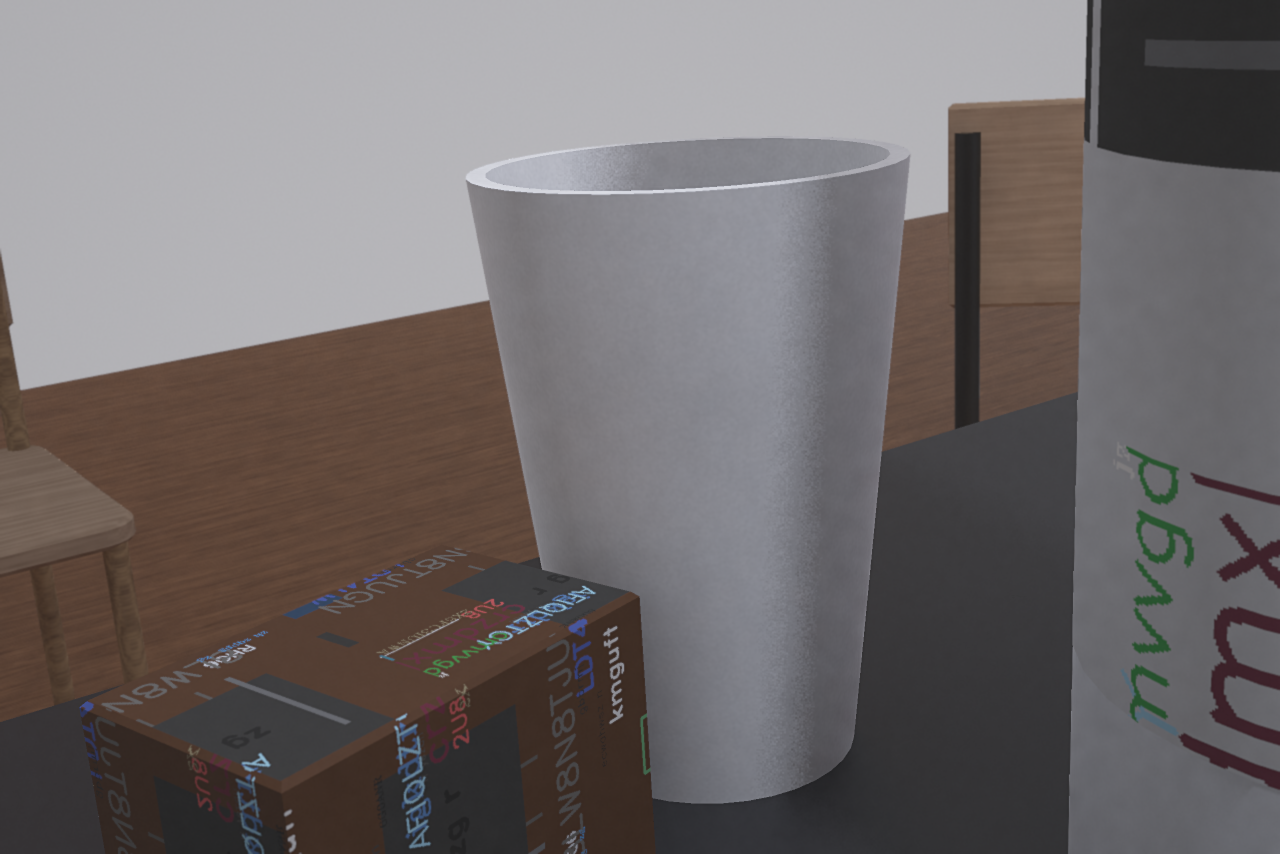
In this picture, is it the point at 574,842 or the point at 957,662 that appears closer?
the point at 574,842

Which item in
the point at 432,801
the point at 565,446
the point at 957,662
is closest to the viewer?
the point at 432,801

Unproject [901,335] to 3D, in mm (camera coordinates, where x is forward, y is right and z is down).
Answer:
(4274, 729, -255)

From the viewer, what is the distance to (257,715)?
18.1 centimetres

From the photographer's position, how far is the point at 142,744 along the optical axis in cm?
18.0

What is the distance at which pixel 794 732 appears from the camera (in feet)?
0.791

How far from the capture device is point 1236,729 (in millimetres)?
164

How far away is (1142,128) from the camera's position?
6.35 inches

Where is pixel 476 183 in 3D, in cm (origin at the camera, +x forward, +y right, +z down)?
(22.7, -2.4, -3.6)

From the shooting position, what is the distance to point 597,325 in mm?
216

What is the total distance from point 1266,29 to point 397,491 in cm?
311.4

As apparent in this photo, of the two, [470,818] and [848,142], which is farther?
[848,142]

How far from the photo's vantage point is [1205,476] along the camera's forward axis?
16.0 cm

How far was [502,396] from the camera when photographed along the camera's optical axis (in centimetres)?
389.1

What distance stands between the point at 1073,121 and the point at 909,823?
1.505 m

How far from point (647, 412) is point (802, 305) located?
2.7 centimetres

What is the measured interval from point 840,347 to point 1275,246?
0.080 metres

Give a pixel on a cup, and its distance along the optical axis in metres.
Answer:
(708, 421), 0.218 metres
